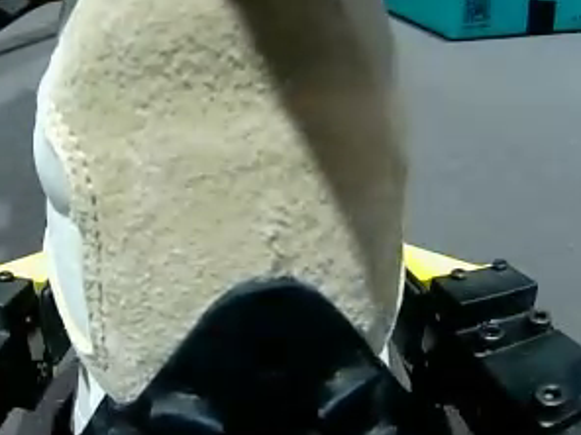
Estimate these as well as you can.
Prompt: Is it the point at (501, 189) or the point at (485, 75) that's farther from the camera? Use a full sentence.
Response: Out of the point at (501, 189) and the point at (485, 75), the one further from the camera is the point at (485, 75).

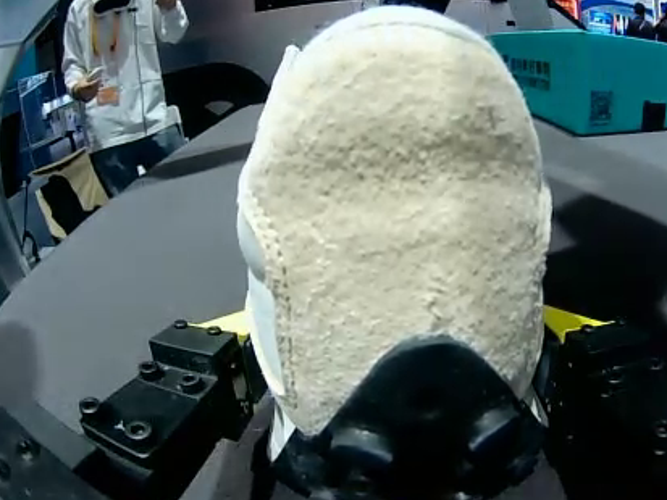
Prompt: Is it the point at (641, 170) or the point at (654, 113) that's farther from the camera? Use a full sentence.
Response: Out of the point at (641, 170) and the point at (654, 113), the one further from the camera is the point at (654, 113).

